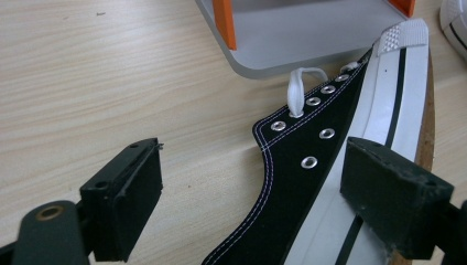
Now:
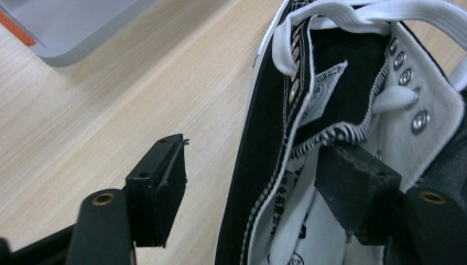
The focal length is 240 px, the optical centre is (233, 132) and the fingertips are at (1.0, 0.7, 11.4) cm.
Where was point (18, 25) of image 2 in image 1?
[233, 29]
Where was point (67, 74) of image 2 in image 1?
[248, 86]
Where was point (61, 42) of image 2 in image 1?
[255, 58]
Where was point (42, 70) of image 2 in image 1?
[228, 71]
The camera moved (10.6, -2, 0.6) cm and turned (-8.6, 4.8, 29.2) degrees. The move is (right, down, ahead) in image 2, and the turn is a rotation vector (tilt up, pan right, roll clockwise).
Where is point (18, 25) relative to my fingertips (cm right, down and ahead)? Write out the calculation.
Match in image 1: (233, 29)
Lens distortion: small
Corrected for the turn = (233, 29) rotated by (8.6, -4.8, -29.2) degrees = (148, 3)
Shift in x = 148 - 18 = 130 px
Pixels from centre = 148 - 233 = -85 px
Depth = (focal length · move right - pixels from centre · move ahead) / shift = (240 · 10.6 - (-85) · 0.6) / 130 = (2544 - (-51)) / 130 = 2595 / 130 = 20.0 cm
Right of the camera ≈ -18.1 cm
Down from the camera ≈ -8.9 cm
Offset = (right, down, depth) - fingertips = (-18.1, -8.9, 20.0) - (1.0, 0.7, 11.4) = (-19.1, -9.6, 8.6) cm
Between the fingers? no
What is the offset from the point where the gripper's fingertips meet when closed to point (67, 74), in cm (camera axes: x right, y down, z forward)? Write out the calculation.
Match in image 1: (248, 86)
Lens distortion: small
Corrected for the turn = (248, 86) rotated by (8.6, -4.8, -29.2) degrees = (194, 52)
Shift in x = 194 - 67 = 127 px
Pixels from centre = 194 - 233 = -39 px
Depth = (focal length · move right - pixels from centre · move ahead) / shift = (240 · 10.6 - (-39) · 0.6) / 127 = (2544 - (-23.4)) / 127 = 2567.4 / 127 = 20.2 cm
Right of the camera = (x - centre x) · depth / focal length = (67 - 233) · 20.2 / 240 = -14.0 cm
Down from the camera = (y - centre y) · depth / focal length = (74 - 132) · 20.2 / 240 = -4.9 cm
Offset = (right, down, depth) - fingertips = (-14.0, -4.9, 20.2) - (1.0, 0.7, 11.4) = (-15.0, -5.6, 8.8) cm
Between the fingers? no
